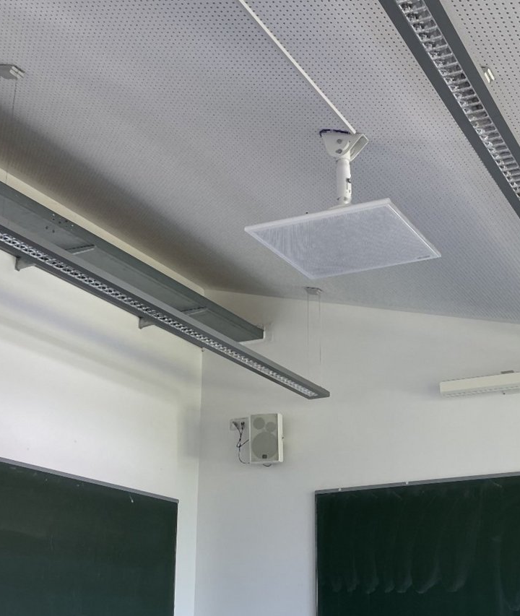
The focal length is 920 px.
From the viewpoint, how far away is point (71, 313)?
19.8ft

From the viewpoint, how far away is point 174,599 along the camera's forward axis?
660 centimetres

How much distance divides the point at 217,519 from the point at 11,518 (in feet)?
6.86

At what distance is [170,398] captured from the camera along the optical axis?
699 centimetres

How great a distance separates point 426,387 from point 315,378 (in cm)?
87

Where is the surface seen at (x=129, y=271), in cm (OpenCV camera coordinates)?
(-84, -23, 589)

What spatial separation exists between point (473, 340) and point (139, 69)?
3383 mm

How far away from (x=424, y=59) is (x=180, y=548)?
4718 mm

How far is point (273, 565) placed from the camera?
666 centimetres

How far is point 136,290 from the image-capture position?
483cm

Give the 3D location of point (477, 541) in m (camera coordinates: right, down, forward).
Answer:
(1.40, 1.50, 5.98)

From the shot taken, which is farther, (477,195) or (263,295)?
(263,295)

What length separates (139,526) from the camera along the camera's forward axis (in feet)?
20.8

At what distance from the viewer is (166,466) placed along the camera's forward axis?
6819mm

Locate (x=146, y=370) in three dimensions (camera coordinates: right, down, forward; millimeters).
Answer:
(-839, 462, 6737)

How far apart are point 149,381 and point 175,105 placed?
9.48 feet

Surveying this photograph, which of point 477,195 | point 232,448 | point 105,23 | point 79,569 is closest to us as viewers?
point 105,23

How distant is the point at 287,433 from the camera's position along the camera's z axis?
6.91 meters

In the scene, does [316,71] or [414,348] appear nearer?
[316,71]

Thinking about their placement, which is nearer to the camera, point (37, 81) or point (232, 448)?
point (37, 81)

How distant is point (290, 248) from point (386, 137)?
0.71m

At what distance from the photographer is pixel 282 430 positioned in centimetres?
692

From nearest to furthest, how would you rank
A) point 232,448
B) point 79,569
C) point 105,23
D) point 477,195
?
point 105,23, point 477,195, point 79,569, point 232,448
